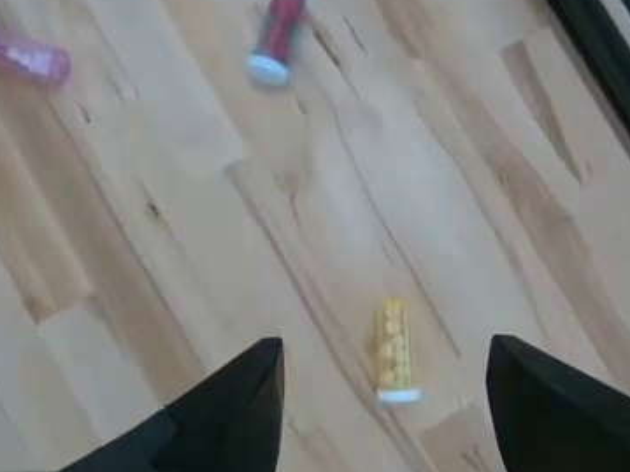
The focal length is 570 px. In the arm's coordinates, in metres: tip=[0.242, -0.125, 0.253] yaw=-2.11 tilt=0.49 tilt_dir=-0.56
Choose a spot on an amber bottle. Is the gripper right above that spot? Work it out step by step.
Amber bottle: pixel (392, 350)
Going straight down, the gripper lands at: (347, 345)
Offset right in the image ≈ 0.029 m
Offset up in the image ≈ -0.002 m
Image right, in the arm's axes = (cos(yaw), sin(yaw)) = (cos(-2.11), sin(-2.11)) = (-0.513, -0.858)
Image up, in the arm's axes = (-sin(yaw), cos(yaw)) = (0.858, -0.513)
Move = offset right · image right + offset up · image up = 0.029 · (-0.513, -0.858) + (-0.002) · (0.858, -0.513) = (-0.017, -0.024) m
Target = tip + move = (0.242, -0.125) + (-0.017, -0.024) = (0.225, -0.149) m
Distance to move = √((-0.017)² + (-0.024)²) = 0.029 m
Lined up (within 0.02 m)? 0.029 ≥ 0.02, so no
